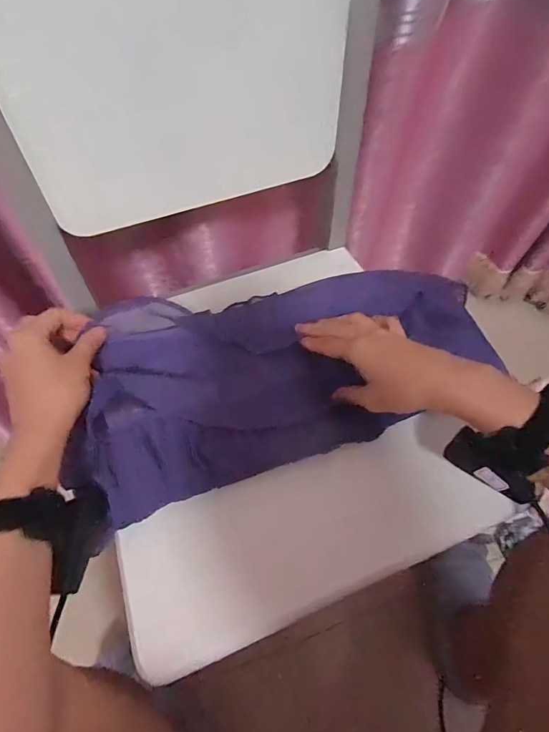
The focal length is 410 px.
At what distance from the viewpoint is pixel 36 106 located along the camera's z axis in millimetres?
333

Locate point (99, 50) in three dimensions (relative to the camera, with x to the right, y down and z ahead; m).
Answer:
(-0.146, -0.263, 0.333)

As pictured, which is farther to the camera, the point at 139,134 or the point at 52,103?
the point at 139,134

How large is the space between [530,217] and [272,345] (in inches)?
30.56

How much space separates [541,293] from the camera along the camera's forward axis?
3.438 feet

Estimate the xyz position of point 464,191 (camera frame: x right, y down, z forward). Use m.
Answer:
(0.336, -0.310, 0.740)

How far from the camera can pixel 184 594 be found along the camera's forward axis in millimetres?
347

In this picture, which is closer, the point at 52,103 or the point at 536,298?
the point at 52,103

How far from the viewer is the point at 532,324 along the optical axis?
1.091 metres

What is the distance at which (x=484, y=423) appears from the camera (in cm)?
31.7

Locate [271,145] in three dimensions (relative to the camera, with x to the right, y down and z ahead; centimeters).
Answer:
(-0.4, -24.9, 46.1)

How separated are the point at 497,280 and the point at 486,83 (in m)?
0.539

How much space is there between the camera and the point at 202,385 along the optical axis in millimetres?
408

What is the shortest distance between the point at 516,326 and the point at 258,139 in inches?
36.42

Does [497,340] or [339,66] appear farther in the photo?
[497,340]

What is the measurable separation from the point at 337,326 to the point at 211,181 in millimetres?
223

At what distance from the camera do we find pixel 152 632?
325mm

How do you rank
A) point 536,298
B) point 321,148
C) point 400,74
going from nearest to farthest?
point 321,148 < point 400,74 < point 536,298

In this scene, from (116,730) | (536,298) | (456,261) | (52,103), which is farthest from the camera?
(536,298)

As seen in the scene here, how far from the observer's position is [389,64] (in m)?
0.512

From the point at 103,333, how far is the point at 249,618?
0.971 ft

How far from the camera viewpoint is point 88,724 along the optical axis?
0.299 m

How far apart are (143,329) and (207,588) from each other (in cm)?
25.9
